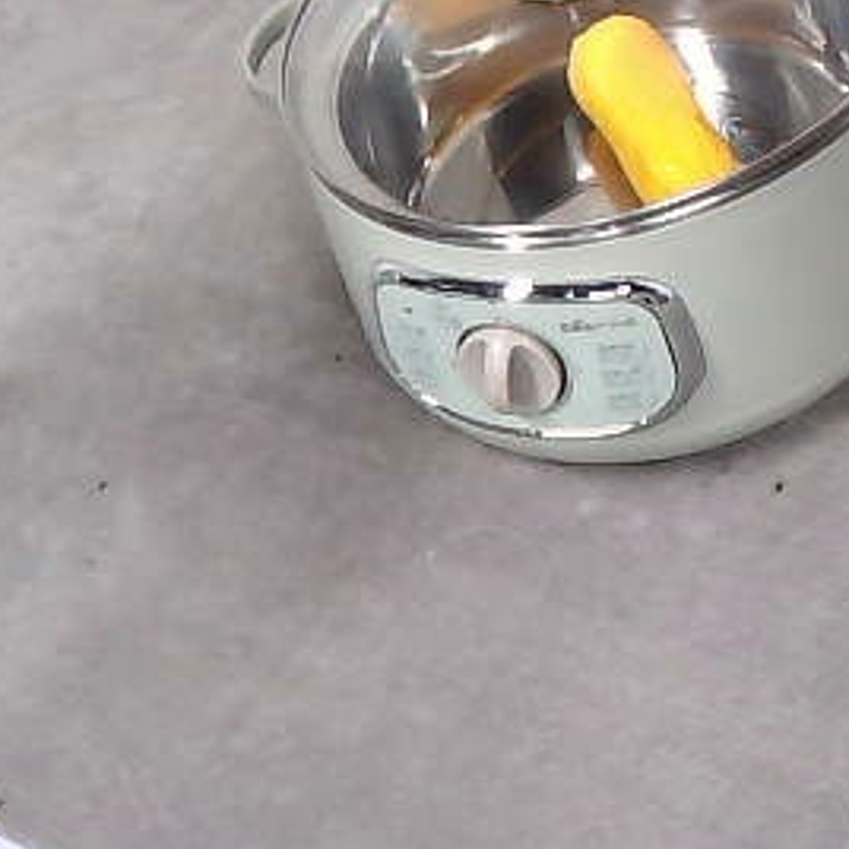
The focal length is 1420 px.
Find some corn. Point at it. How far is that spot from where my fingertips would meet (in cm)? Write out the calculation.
Where the fingertips would meet: pixel (436, 847), depth ≈ 13.4 cm
Corn: pixel (657, 102), depth ≈ 54.1 cm
Forward = object depth − fingertip depth = 54.1 − 13.4 = 40.7 cm
Right of the fingertips ≈ 8.3 cm
Down from the fingertips ≈ -20.3 cm
Straight-line distance = √(forward² + right² + down²) = √(40.7² + 8.3² + (-20.3)²) = 46.2 cm
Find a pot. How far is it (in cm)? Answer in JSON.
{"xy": [666, 293], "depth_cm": 46.3}
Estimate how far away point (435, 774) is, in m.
0.51
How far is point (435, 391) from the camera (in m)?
0.53
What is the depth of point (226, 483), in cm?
61.6
